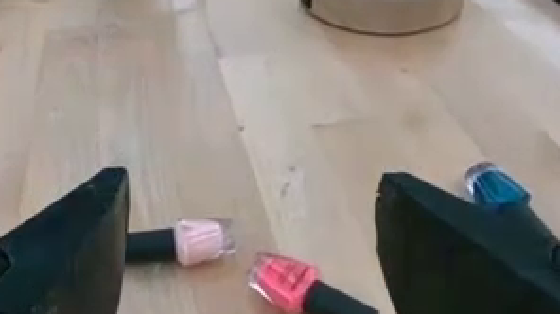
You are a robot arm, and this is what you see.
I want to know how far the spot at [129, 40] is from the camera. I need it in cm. 49.5 centimeters
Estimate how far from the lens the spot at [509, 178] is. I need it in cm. 35.7 centimeters
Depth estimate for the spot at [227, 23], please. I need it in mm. 520 millimeters
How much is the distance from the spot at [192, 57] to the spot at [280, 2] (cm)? 12.2 centimeters
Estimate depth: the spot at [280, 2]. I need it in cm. 55.2 centimeters
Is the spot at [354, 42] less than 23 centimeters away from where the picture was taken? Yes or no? No
